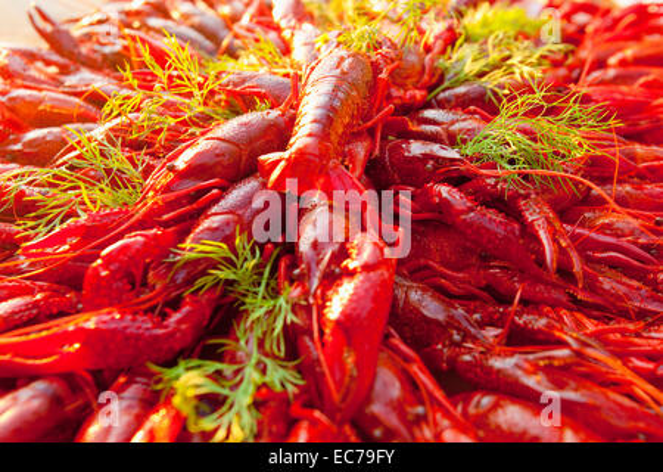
### Width of the dill sprig at (243, 348) please. Roughly is fine. Reply in plain English.
That'd be about 4 centimetres.

### The dill sprig at (243, 348) — depth? Roughly is fine. Reply in plain English.
It's 16 centimetres away.

